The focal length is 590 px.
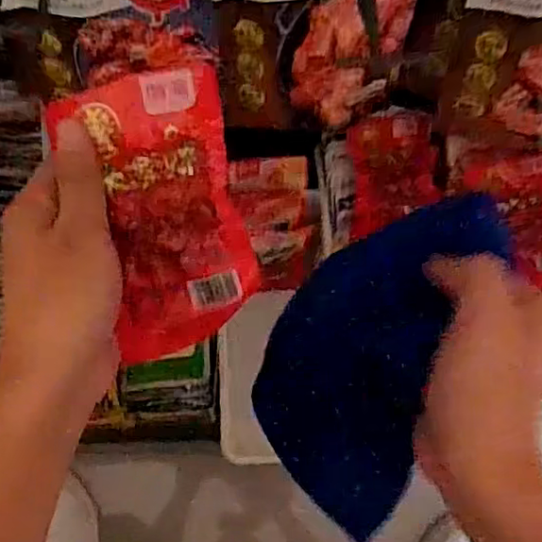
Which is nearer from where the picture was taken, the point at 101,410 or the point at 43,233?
the point at 43,233

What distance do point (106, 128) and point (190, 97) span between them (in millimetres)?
44

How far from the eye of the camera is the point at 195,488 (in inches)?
28.61

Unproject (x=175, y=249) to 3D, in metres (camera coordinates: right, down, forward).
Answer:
(-0.049, -0.009, 0.300)

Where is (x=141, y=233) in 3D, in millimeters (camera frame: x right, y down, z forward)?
(-66, -17, 295)

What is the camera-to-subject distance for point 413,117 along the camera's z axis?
65.3 centimetres

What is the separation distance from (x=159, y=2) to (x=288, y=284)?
0.903 feet

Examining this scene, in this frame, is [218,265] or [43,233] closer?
[43,233]

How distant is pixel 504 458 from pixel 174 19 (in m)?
0.416

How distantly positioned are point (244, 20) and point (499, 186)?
11.19 inches

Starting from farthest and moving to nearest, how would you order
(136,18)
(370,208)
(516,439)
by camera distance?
(370,208) > (136,18) > (516,439)

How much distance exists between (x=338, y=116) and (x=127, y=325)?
353mm

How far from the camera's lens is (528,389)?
0.256m

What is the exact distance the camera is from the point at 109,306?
0.880 feet

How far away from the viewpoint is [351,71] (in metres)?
0.561

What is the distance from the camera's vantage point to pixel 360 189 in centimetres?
64.9

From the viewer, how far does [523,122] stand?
58.4cm

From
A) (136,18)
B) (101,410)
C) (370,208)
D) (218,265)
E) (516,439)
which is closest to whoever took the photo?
(516,439)

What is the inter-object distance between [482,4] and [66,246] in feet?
1.316

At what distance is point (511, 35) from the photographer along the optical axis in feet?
1.739

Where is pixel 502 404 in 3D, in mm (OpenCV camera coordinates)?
(98, 58, 255)

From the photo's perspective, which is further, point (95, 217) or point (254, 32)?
point (254, 32)

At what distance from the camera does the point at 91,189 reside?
0.923 feet
